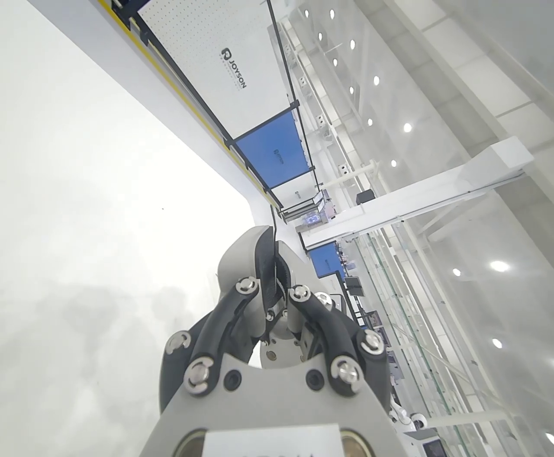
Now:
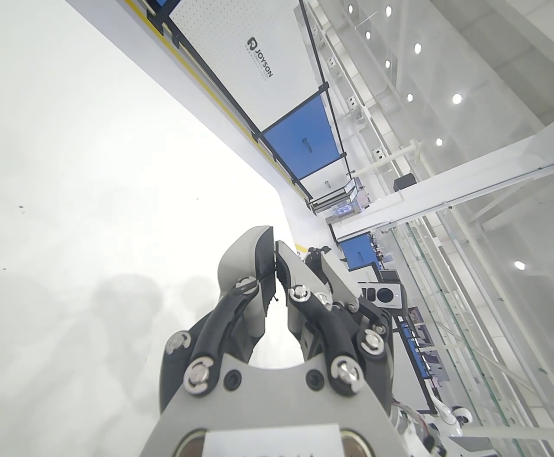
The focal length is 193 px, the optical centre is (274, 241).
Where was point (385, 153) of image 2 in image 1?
[349, 169]
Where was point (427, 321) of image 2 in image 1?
[385, 324]
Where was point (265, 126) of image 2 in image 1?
[238, 134]
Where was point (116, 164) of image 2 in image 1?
[73, 172]
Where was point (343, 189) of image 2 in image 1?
[312, 200]
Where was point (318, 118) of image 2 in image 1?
[289, 132]
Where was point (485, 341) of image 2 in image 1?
[435, 340]
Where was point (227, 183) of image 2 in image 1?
[196, 193]
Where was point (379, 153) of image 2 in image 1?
[344, 169]
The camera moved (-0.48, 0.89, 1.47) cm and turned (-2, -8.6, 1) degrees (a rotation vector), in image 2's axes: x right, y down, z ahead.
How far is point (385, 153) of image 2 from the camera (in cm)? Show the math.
Same point in image 1: (349, 169)
Lens distortion: small
Without the rotation = (349, 169) rotated by (2, 8.6, -1) degrees = (385, 154)
Disparity in y = 154 - 153 = 1 px, too small to triangulate
Depth by eye ≈ 475.1 cm
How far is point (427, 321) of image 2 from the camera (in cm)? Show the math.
Same point in image 1: (385, 324)
Lens distortion: small
Without the rotation = (385, 324) rotated by (2, 8.6, -1) degrees = (427, 322)
Disparity in y = 322 - 321 = 1 px, too small to triangulate
Depth by eye ≈ 473.4 cm
